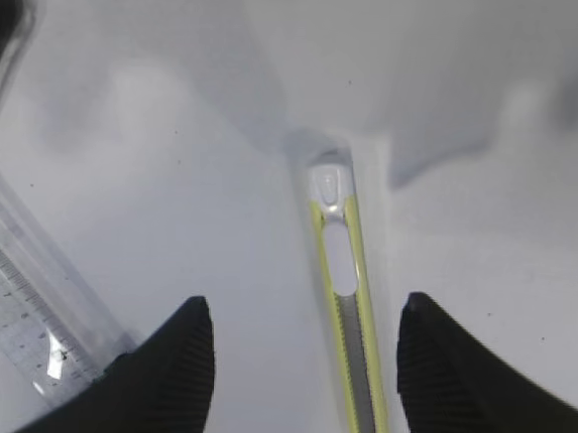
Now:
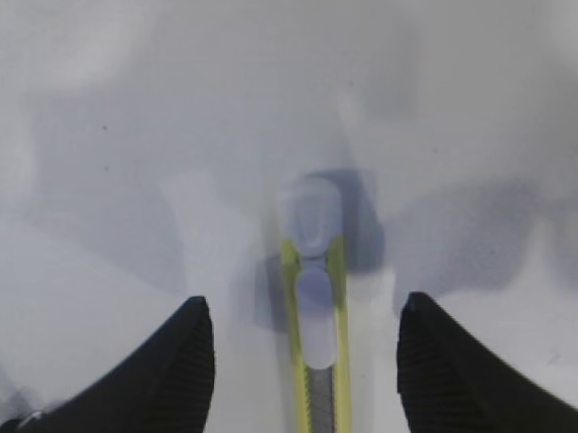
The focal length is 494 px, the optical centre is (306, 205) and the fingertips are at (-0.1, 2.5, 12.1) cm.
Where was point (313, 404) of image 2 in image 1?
[345, 325]
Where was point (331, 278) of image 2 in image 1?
[348, 229]
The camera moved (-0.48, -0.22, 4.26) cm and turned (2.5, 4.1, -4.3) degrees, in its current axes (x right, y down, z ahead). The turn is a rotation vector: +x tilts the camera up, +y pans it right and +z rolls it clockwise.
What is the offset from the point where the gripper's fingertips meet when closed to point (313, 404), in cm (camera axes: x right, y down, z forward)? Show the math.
Same point in image 1: (345, 325)
Lens distortion: small
Without the rotation = (345, 325) rotated by (-2.5, -4.1, 4.3) degrees = (300, 349)
Disparity in y = 349 - 404 = -55 px
Pixels from centre = 349 - 205 = 144 px
Depth = (focal length * move down - pixels from centre * move ahead) / disparity = (494 * (-0.22) - 144 * 4.26) / (-55) = (-108.68 - 613.44) / (-55) = -722.12 / (-55) = 13.1 cm
Right of the camera = (x - centre x) * depth / focal length = (313 - 306) * 13.1 / 494 = 0.2 cm
Down from the camera = (y - centre y) * depth / focal length = (404 - 205) * 13.1 / 494 = 5.3 cm
Offset = (right, down, depth) - fingertips = (0.2, 5.3, 13.1) - (-0.1, 2.5, 12.1) = (0.3, 2.8, 1.0) cm
If I closed now, would that point be between the fingertips? no
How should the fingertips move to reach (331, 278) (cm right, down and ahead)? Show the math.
Same point in image 1: (348, 229)
Lens distortion: small
Without the rotation = (348, 229) rotated by (-2.5, -4.1, 4.3) degrees = (310, 252)
Disparity in y = 252 - 278 = -26 px
Pixels from centre = 252 - 205 = 47 px
Depth = (focal length * move down - pixels from centre * move ahead) / disparity = (494 * (-0.22) - 47 * 4.26) / (-26) = (-108.68 - 200.22) / (-26) = -308.9 / (-26) = 11.9 cm
Right of the camera = (x - centre x) * depth / focal length = (331 - 306) * 11.9 / 494 = 0.6 cm
Down from the camera = (y - centre y) * depth / focal length = (278 - 205) * 11.9 / 494 = 1.8 cm
Offset = (right, down, depth) - fingertips = (0.6, 1.8, 11.9) - (-0.1, 2.5, 12.1) = (0.7, -0.7, -0.2) cm
If I closed now, would that point be between the fingertips? yes
